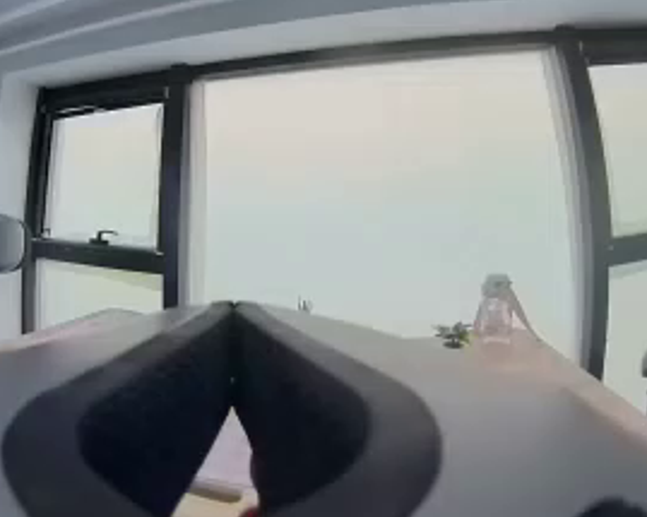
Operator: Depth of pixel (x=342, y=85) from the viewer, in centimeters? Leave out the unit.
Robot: 142.3
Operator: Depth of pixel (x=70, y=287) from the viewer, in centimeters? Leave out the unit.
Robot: 163.4
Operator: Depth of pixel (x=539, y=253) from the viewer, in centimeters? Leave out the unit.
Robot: 141.9
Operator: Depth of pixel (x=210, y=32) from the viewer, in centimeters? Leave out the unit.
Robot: 110.9
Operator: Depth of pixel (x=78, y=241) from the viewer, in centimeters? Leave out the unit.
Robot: 158.4
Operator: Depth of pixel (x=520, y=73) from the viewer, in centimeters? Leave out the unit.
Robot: 134.4
